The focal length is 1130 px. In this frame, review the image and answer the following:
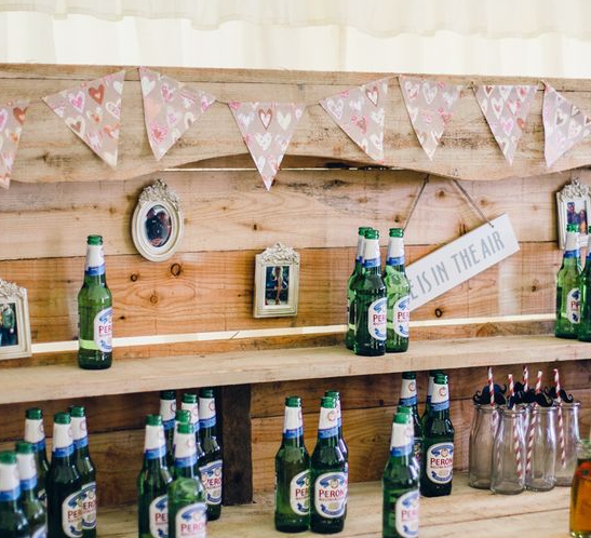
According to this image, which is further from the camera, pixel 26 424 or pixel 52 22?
pixel 52 22

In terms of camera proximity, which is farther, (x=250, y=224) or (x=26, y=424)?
(x=250, y=224)

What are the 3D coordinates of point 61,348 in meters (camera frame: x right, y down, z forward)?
(-0.52, 0.18, 2.51)

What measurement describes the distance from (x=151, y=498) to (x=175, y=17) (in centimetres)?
125

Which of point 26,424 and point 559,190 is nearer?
point 26,424

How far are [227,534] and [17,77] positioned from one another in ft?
3.45

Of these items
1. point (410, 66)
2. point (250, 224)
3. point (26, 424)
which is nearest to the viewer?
point (26, 424)

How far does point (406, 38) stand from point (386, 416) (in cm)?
110

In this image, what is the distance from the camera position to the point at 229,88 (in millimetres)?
2506

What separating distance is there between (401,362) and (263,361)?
318 mm

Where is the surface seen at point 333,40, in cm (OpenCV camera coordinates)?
(10, -63, 313)

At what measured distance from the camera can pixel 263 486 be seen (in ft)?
8.88

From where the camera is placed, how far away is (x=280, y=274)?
268cm

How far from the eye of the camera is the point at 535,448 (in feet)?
9.22

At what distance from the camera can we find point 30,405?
8.23 feet

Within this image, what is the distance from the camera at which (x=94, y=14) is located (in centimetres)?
278

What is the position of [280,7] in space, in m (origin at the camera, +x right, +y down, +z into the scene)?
(-0.04, -0.68, 2.98)

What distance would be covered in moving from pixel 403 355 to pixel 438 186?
1.56 ft

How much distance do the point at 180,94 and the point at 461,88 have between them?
702 mm

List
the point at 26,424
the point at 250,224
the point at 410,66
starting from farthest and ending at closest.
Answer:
the point at 410,66 → the point at 250,224 → the point at 26,424

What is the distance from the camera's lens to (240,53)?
303cm

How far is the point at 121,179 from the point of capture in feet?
8.06

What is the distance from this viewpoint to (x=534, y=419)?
2791 millimetres
